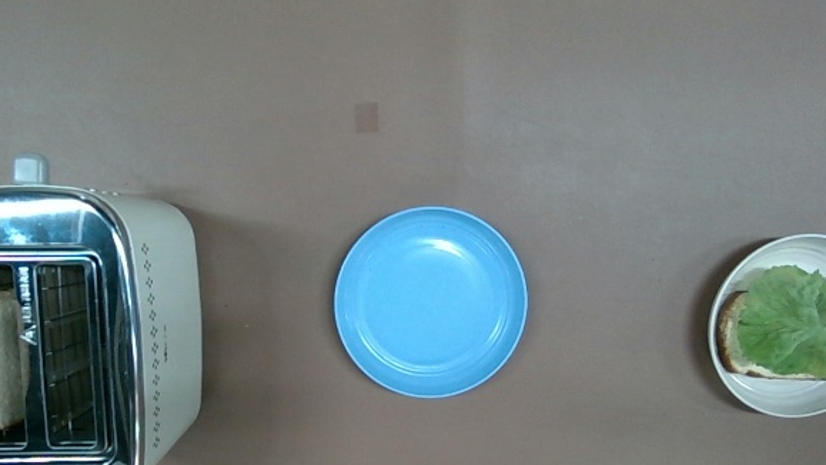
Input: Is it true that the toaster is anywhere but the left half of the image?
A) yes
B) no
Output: B)
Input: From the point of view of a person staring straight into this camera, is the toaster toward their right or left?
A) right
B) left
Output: A)
